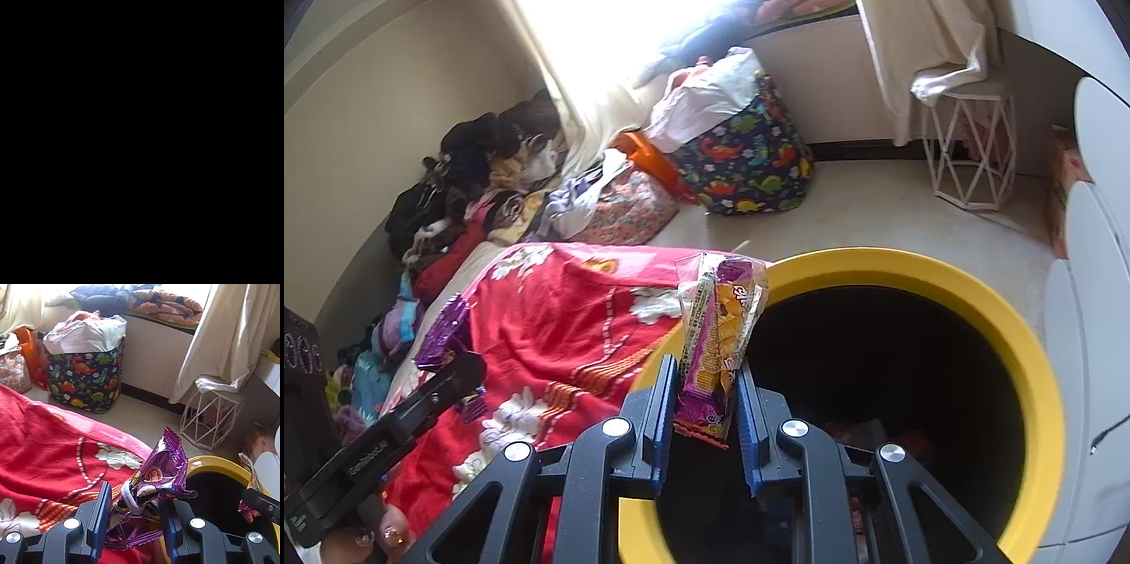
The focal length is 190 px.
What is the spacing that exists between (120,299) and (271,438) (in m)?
1.38

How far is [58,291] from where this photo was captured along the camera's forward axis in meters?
1.35

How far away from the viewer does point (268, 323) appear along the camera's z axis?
1.02 metres

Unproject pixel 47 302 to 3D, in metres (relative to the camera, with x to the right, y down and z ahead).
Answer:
(-0.768, -1.071, 1.296)

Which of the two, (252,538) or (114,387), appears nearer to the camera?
(252,538)

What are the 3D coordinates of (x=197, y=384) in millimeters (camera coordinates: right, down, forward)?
(365, -256, 1177)

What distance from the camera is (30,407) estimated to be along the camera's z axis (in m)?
0.30

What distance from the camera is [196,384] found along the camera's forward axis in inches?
50.32

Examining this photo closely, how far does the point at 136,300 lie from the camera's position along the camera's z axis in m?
1.23

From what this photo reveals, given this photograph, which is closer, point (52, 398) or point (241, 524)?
point (241, 524)

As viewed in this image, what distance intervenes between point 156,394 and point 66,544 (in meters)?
1.54

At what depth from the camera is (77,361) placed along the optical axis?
1040 mm

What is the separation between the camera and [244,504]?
0.573 feet

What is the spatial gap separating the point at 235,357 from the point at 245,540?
1.21 m

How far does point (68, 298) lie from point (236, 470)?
1.70m

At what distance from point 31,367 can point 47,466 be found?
145.4cm

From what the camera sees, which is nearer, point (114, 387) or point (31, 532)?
point (31, 532)

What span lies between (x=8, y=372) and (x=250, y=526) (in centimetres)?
147.0

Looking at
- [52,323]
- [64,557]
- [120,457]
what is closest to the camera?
[64,557]

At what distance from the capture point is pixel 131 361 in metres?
1.44

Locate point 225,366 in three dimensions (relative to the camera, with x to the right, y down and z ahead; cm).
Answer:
(56.1, -39.1, 115.7)

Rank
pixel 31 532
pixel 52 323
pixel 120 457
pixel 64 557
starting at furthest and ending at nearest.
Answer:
pixel 52 323 → pixel 120 457 → pixel 31 532 → pixel 64 557

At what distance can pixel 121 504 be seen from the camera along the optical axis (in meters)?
0.10
